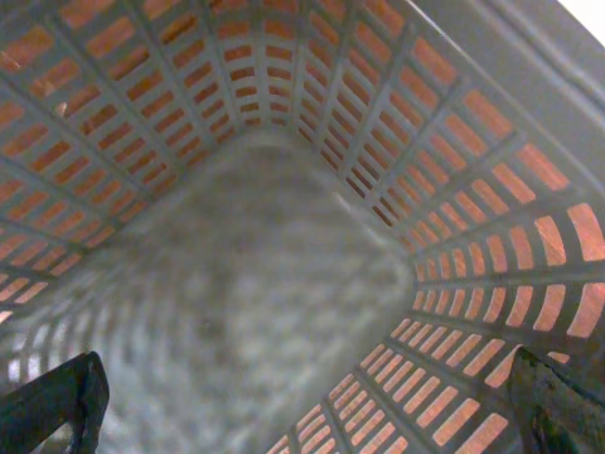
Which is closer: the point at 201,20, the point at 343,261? point at 201,20
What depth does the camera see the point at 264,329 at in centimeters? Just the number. 36.8
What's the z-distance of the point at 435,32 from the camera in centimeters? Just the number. 17.5
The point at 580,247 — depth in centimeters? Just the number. 17.8
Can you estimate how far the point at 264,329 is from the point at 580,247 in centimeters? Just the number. 26.1
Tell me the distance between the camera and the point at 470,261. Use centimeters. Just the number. 27.4
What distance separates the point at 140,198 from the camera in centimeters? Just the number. 35.6
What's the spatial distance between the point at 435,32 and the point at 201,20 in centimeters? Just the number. 14.1
